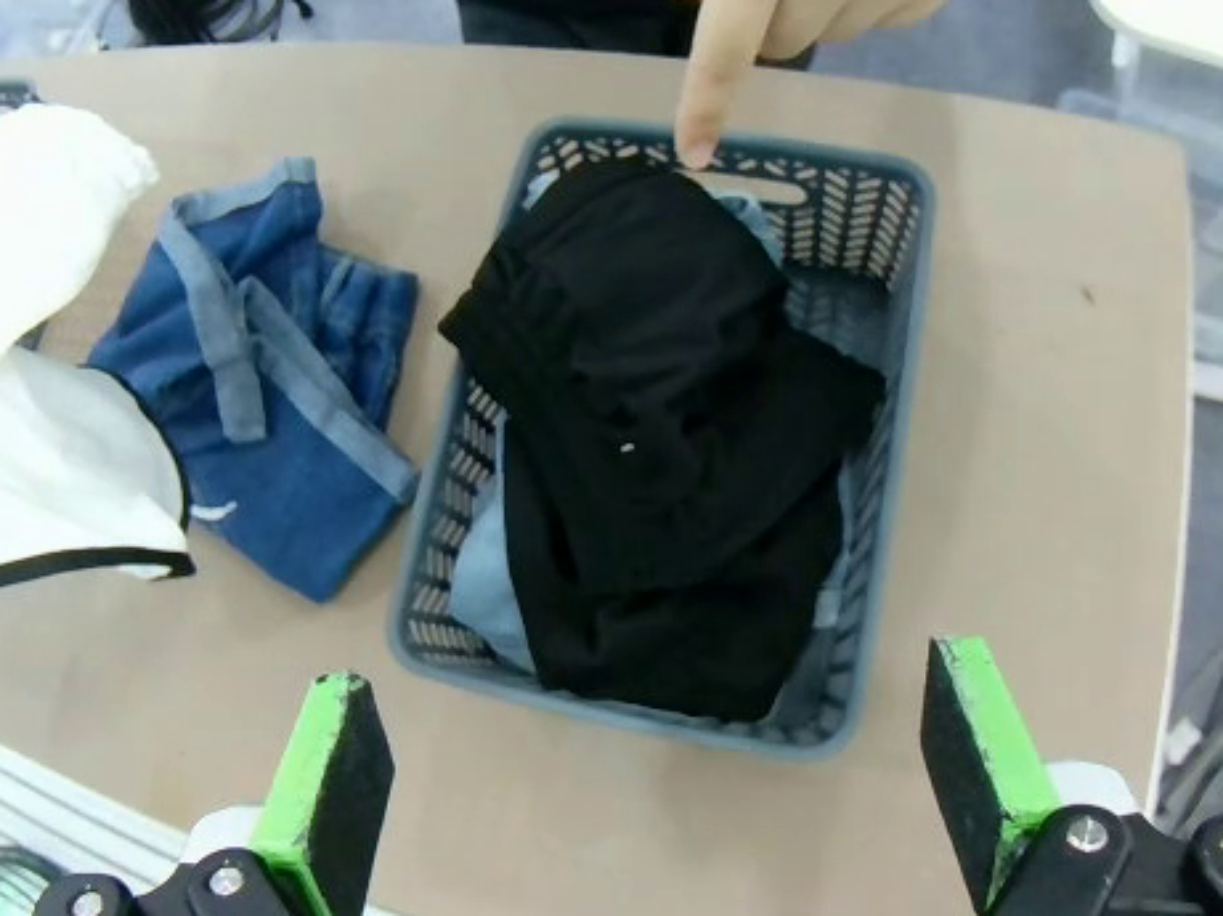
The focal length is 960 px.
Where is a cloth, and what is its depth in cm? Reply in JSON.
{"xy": [258, 338], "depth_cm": 56.5}
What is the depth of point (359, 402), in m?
0.587
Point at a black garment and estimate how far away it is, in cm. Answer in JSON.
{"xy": [624, 325], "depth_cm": 41.1}
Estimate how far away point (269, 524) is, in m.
0.551
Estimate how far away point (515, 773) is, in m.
0.528
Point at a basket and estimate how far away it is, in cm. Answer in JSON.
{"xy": [852, 227], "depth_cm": 54.3}
